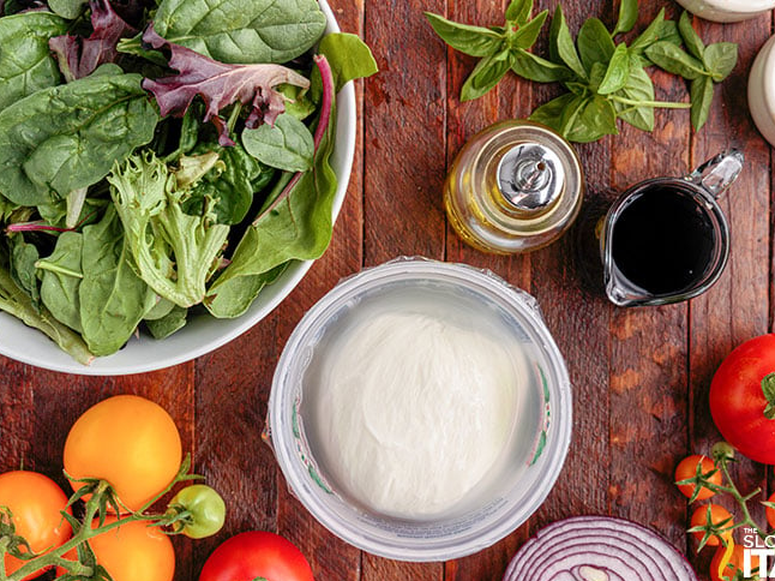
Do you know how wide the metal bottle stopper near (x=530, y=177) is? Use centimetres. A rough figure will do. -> Around 3 centimetres
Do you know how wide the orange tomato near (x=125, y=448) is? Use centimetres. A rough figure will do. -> Around 5 centimetres
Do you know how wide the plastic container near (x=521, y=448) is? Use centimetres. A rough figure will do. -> Around 15 centimetres
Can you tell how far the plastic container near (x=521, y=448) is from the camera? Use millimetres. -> Around 596 millimetres
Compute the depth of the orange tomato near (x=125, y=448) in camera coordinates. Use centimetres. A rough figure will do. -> Around 57 centimetres
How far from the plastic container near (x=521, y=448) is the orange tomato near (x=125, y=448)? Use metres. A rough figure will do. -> Around 0.19 metres
